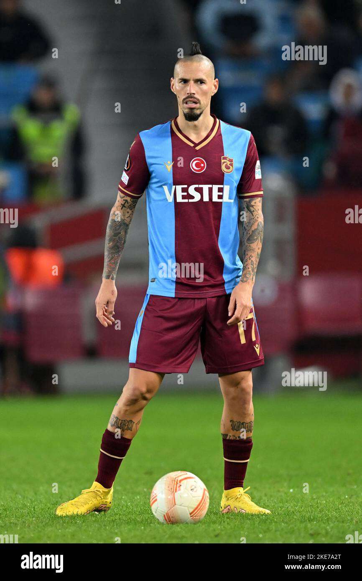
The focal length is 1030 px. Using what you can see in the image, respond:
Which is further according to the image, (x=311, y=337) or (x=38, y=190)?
(x=38, y=190)

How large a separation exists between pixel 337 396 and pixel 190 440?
355 cm

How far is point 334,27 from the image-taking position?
1584 cm

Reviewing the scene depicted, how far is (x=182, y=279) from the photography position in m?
4.93

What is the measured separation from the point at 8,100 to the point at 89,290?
17.7ft

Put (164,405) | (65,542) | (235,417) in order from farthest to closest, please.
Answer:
(164,405)
(235,417)
(65,542)

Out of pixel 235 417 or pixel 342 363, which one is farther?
pixel 342 363

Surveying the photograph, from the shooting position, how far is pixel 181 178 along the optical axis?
4.90 metres

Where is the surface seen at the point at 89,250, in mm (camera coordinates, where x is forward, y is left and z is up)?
(13719, 1228, 540)

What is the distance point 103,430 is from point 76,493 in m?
3.07

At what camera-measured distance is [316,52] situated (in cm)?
1597

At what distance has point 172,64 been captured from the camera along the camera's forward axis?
16.9 m

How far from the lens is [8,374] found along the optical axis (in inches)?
465

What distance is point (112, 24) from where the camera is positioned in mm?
16953

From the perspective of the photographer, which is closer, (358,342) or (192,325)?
(192,325)

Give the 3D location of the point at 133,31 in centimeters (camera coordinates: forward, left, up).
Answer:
(1683, 79, 424)

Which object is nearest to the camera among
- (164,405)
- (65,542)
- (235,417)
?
(65,542)

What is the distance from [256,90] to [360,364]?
221 inches

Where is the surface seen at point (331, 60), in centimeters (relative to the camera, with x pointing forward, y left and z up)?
(1540, -226, 345)

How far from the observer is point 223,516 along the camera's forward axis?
4930 mm

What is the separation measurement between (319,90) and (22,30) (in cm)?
464

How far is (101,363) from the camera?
12.4 meters

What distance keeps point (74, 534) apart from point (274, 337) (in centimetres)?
717
